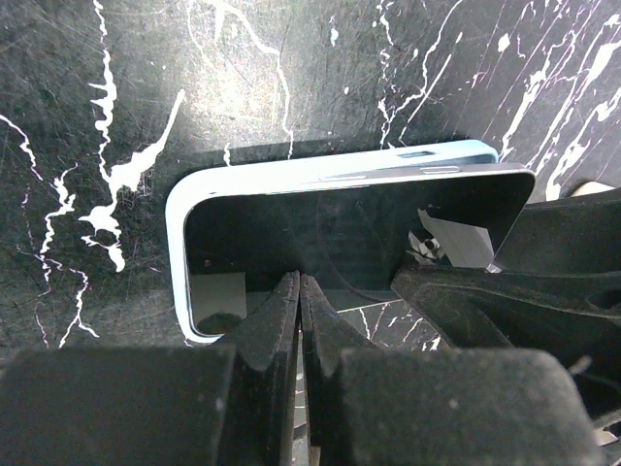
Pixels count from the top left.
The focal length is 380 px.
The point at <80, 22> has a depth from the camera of 8.7 centimetres.
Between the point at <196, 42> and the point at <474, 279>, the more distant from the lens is the point at <474, 279>.
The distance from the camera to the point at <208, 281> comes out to 13.4 centimetres.
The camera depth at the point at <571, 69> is 18.3 centimetres.
